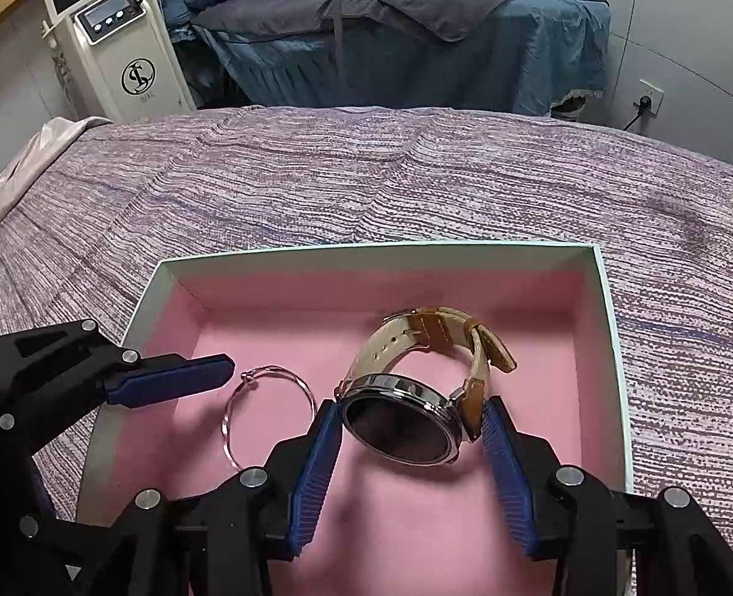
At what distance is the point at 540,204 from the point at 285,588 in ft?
0.76

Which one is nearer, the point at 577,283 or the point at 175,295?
the point at 577,283

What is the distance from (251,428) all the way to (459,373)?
0.10 meters

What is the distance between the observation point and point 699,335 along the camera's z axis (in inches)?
4.80

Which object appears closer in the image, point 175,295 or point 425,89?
point 175,295

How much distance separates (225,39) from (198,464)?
1501 mm

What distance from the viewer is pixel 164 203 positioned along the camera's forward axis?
281 millimetres

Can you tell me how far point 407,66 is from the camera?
621 mm

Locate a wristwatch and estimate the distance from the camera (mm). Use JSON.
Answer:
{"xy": [403, 418], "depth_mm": 112}

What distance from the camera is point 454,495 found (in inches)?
4.93

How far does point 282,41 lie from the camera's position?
858mm

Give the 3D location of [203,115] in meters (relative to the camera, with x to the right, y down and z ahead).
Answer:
(-0.206, -0.222, 0.391)

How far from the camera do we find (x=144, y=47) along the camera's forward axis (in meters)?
0.93

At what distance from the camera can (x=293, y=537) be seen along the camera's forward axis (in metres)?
0.06

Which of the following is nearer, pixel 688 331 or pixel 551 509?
pixel 551 509

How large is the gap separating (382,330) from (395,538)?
0.09 metres

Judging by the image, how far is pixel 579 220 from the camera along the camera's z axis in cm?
18.0

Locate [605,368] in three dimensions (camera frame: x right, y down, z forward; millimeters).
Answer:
(73, 22, 97)
